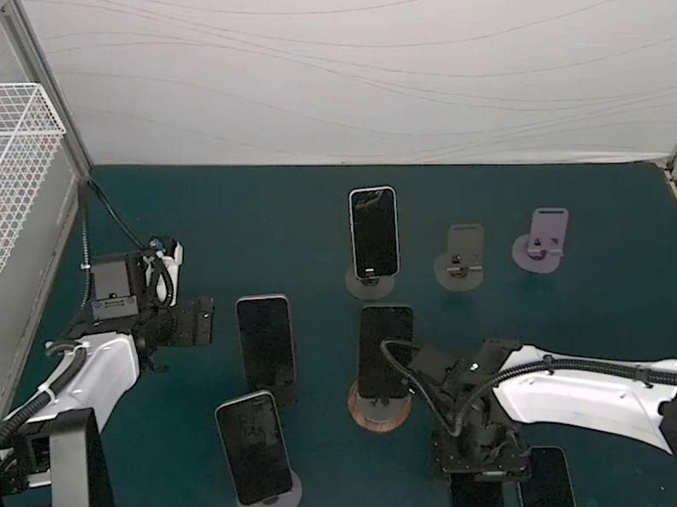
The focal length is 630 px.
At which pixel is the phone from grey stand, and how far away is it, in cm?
(544, 485), 83.8 cm
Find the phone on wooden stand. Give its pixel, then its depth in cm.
(386, 339), 79.6 cm
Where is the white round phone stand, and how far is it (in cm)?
(361, 288), 106.9 cm
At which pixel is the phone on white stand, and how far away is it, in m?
(376, 247), 1.011 m
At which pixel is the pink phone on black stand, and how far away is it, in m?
(269, 361), 0.869 m
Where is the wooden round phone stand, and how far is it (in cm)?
(379, 415), 91.2 cm
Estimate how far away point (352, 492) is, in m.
0.850
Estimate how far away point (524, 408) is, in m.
0.608
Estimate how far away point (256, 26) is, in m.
1.039
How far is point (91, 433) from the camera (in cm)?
46.1
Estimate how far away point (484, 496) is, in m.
0.845
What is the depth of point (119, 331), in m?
0.649
